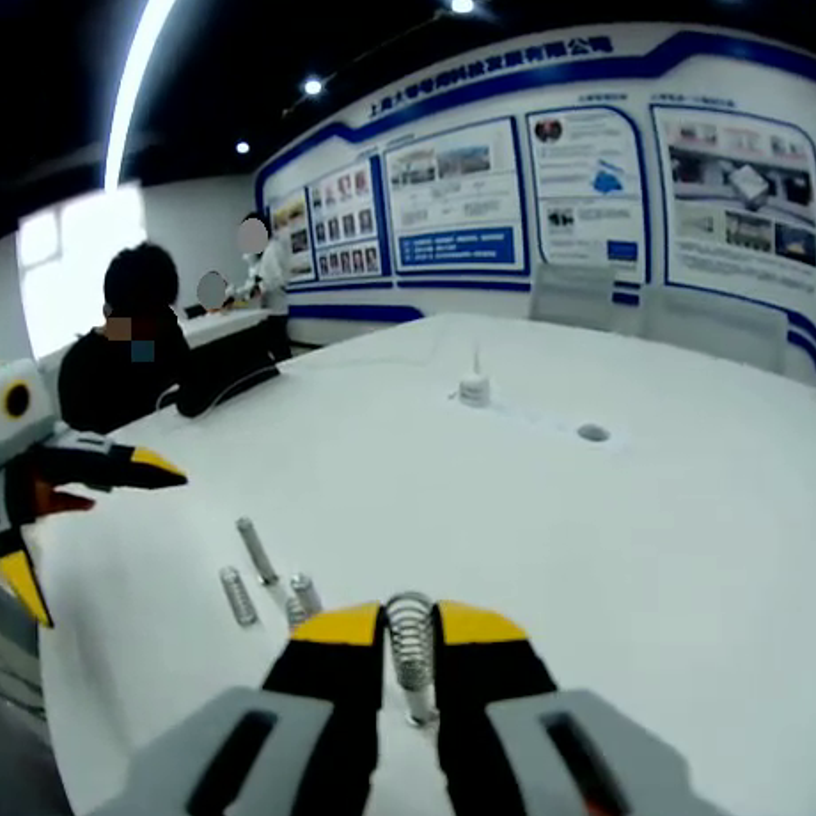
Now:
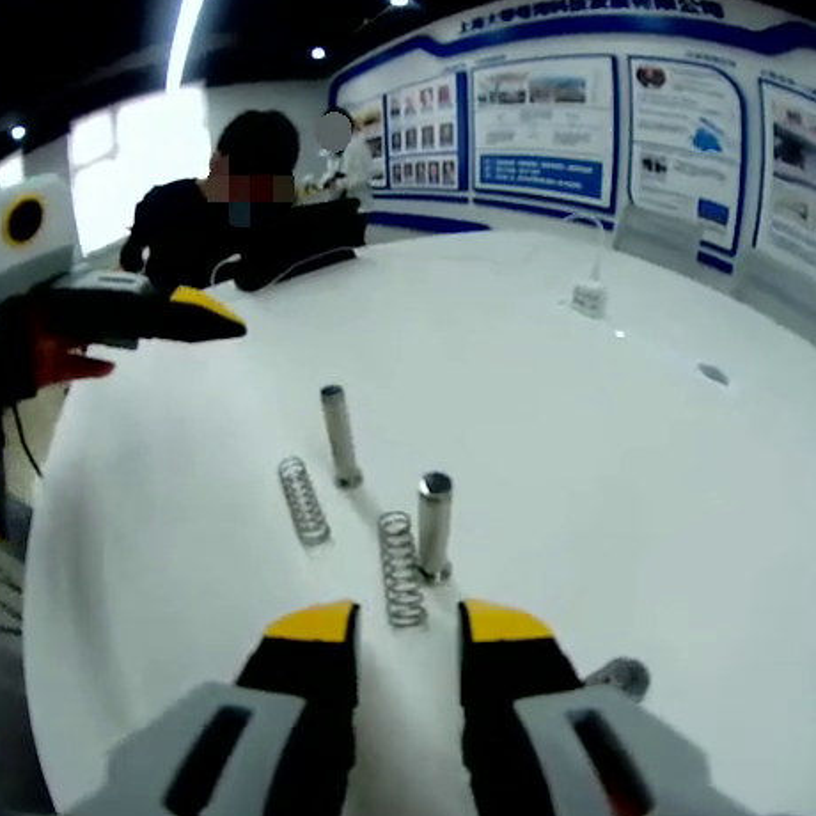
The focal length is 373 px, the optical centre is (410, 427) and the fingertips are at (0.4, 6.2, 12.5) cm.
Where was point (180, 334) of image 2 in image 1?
[142, 483]
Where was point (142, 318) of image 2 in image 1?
[112, 471]
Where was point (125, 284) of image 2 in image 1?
[96, 446]
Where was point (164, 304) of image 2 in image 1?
[127, 462]
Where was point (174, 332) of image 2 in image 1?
[137, 482]
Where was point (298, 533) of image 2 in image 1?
[237, 618]
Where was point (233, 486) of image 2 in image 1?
[192, 589]
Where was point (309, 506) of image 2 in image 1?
[243, 600]
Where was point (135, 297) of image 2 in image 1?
[105, 457]
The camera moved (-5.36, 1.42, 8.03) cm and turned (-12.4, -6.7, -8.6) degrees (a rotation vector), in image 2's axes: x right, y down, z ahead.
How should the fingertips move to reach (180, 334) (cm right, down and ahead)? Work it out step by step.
Same point in image 1: (142, 483)
Lens distortion: too large to triangulate
Depth ≈ 16.4 cm
Right of the camera ≈ -12.1 cm
Down from the camera ≈ -4.9 cm
From the fingertips = (right, down, depth) − fingertips = (-12.1, -4.9, 16.4) − (0.4, 6.2, 12.5) = (-12.5, -11.1, 3.9) cm
If I closed now, would that point be between the fingertips? no
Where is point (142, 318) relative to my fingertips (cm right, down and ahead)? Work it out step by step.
Same point in image 1: (112, 471)
Lens distortion: too large to triangulate
Depth ≈ 15.2 cm
Right of the camera ≈ -14.0 cm
Down from the camera ≈ -5.7 cm
From the fingertips = (right, down, depth) − fingertips = (-14.0, -5.7, 15.2) − (0.4, 6.2, 12.5) = (-14.4, -11.9, 2.7) cm
If I closed now, would that point be between the fingertips? no
